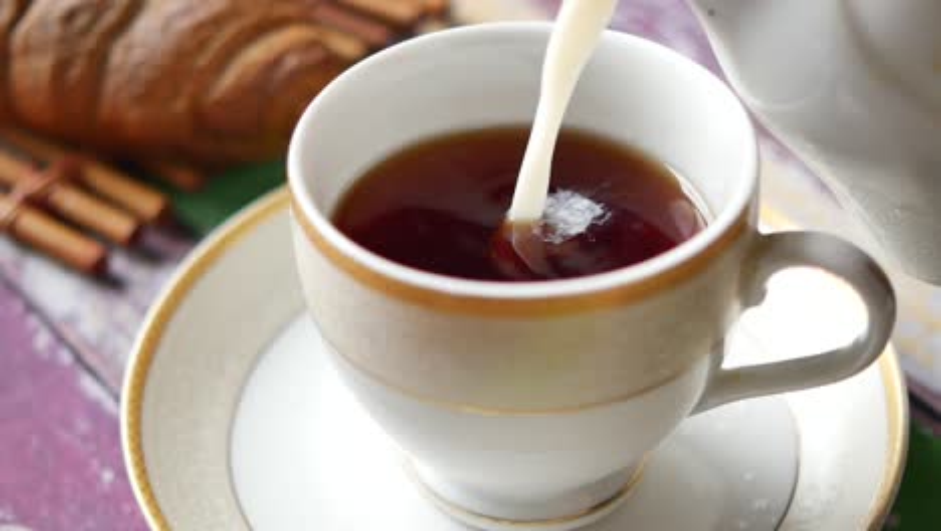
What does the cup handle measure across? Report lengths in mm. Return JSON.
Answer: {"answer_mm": 26}
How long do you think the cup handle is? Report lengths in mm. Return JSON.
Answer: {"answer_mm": 39}
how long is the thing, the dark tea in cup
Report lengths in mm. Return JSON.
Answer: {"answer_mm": 70}
